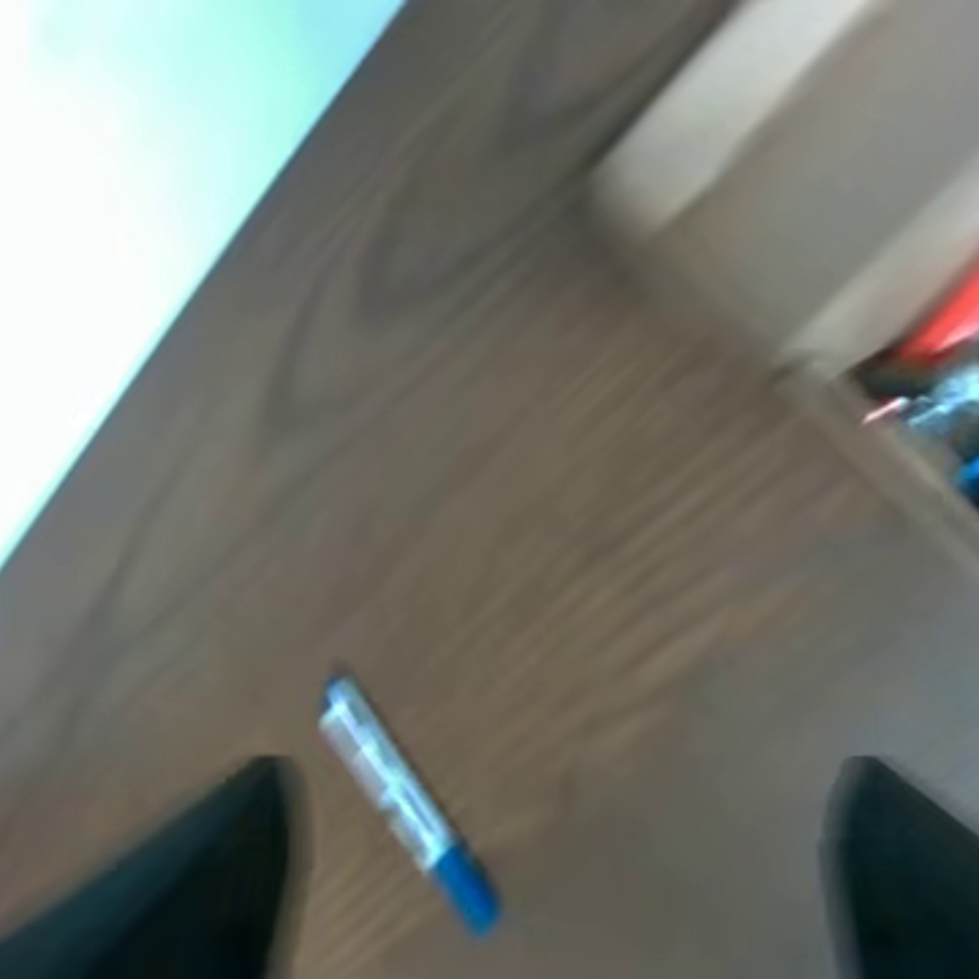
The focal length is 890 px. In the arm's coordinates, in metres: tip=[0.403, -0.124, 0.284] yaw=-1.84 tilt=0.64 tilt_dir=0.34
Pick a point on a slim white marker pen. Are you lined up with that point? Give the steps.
Slim white marker pen: at (406, 803)
Where the gripper would land if lowered straight down: (836, 613)
Offset right in the picture ~ -0.202 m
Offset up in the picture ~ -0.099 m
Picture right, in the arm's axes = (cos(yaw), sin(yaw)) = (cos(-1.84), sin(-1.84)) = (-0.266, -0.964)
Picture up, in the arm's axes = (-sin(yaw), cos(yaw)) = (0.964, -0.266)
Move = offset right * picture right + offset up * picture up = -0.202 * (-0.266, -0.964) + (-0.099) * (0.964, -0.266) = (-0.042, 0.221) m
Goal = tip + move = (0.403, -0.124) + (-0.042, 0.221) = (0.361, 0.097) m
Length of the move = sqrt((-0.042)**2 + 0.221**2) = 0.225 m
Lined up (within 0.02 m)? 0.225 >= 0.02, so no
